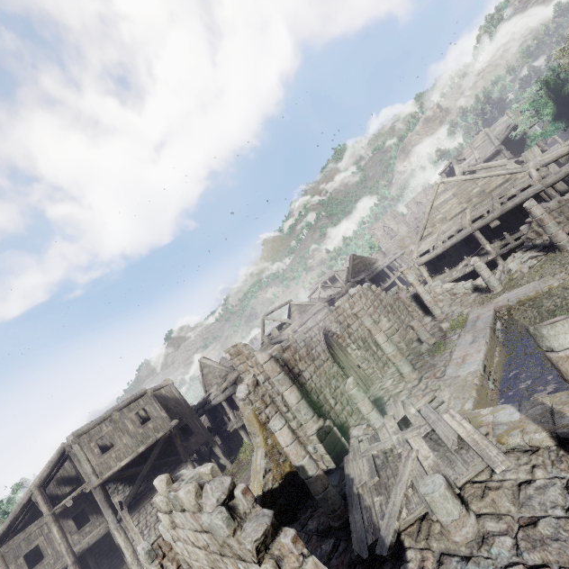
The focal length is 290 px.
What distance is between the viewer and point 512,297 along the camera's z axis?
13.2 metres

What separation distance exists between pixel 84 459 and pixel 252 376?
41.5 ft

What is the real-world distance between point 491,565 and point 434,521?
1487 mm

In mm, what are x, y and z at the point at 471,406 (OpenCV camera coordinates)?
(5399, 3533, 8313)

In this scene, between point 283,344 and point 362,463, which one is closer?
point 362,463

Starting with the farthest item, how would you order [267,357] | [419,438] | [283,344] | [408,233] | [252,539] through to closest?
[408,233]
[283,344]
[267,357]
[419,438]
[252,539]

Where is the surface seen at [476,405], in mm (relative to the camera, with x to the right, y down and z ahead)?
(5639, 3560, 8438)

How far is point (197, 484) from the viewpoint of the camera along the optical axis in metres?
4.89

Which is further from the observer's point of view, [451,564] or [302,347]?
[302,347]

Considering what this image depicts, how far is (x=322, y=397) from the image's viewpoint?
1287 centimetres

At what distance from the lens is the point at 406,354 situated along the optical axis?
16773mm

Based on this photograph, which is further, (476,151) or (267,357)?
(476,151)

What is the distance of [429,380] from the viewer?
11828mm

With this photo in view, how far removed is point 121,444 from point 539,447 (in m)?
19.9

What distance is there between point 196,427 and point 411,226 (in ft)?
163

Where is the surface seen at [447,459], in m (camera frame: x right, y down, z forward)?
(3.88, 4.16, 6.83)

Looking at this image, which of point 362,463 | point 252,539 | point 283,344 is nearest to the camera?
point 252,539

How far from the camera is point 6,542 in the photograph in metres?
17.5

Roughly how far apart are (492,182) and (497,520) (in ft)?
70.1

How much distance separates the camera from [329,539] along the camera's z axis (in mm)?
7721

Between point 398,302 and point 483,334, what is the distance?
9.56 meters

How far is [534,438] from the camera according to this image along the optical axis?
617cm

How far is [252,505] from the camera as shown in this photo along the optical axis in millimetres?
4769
